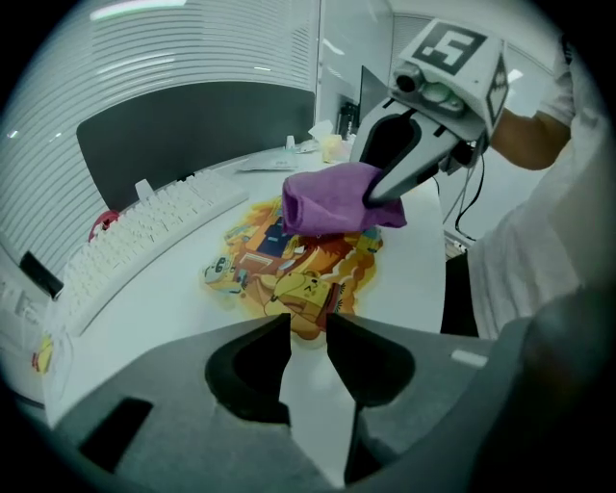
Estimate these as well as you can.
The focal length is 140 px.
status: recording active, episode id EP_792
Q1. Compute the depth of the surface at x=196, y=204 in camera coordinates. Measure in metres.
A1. From the look of it, the surface at x=196, y=204 is 0.189 m from the camera.

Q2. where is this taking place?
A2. At a white desk in what looks like an office, with window blinds behind it.

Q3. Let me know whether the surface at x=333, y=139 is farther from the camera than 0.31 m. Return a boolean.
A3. True

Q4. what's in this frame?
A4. A fisheye wrist view of a second gripper holding a purple cloth above a colourful cartoon mat on a white desk, with a white keyboard and a dark monitor behind.

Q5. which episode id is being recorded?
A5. EP_792

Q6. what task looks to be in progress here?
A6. Handling a cloth, maybe folding or wiping

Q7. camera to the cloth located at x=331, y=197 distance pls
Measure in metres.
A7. From where the picture was taken, the cloth located at x=331, y=197 is about 0.117 m away.

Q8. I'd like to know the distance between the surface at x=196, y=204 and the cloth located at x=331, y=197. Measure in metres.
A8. Between the surface at x=196, y=204 and the cloth located at x=331, y=197, the distance is 0.207 m.

